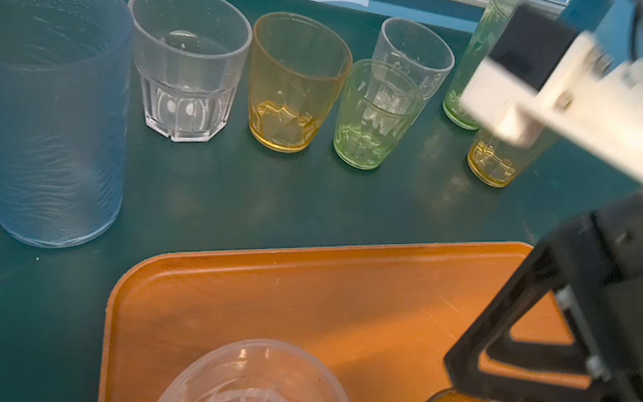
Input: Range to point (572, 320)? (Unit: millimetres) Digits only.
Output: 131
Input: Depth to point (480, 153), please. (Unit: millimetres) Digits only.
Output: 450
Input: I need to know which is nearer the camera, point (315, 216) or point (584, 222).
Output: point (584, 222)
Input: Can you tell me whether point (180, 317) or the small green tumbler at (373, 113) is closer to the camera?
Output: point (180, 317)
Input: What's the depth to point (5, 251)? (Unit: millimetres) Digits only.
Output: 286
Input: Give an estimate of the distance between point (584, 222) and the small green tumbler at (373, 113). (Unit: millimetres) Digits only.
Output: 263
Input: Judge whether point (436, 225) lies more than 180 millimeters away from the camera. Return a boolean.
Output: True
Input: Give the 3D distance separating point (315, 216) and point (480, 153). (Unit: millimetres) Digits only.
Output: 210
